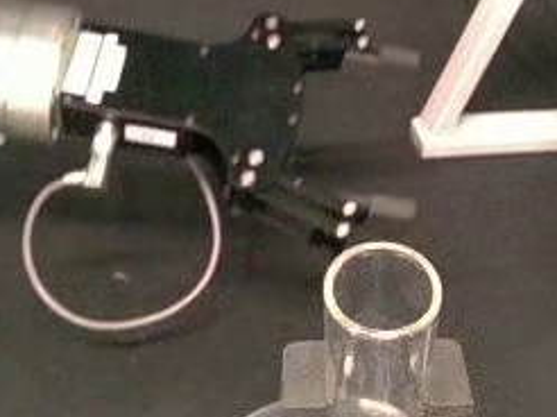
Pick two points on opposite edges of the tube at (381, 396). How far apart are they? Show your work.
True size ≈ 1.5 cm
Edge pixels: (329, 396), (426, 396)
Apparent size = 426 − 329 = 97 px
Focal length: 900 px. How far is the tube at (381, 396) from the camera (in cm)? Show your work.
Depth = focal length × true size ÷ apparent size = 900 × 1.5 ÷ 97 = 13.9 cm
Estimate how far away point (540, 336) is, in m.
0.443
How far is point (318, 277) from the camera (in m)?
0.452
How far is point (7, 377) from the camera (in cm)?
38.4
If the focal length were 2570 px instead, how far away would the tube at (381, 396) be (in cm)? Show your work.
Depth = focal length × true size ÷ apparent size = 2570 × 1.5 ÷ 97 = 39.7 cm
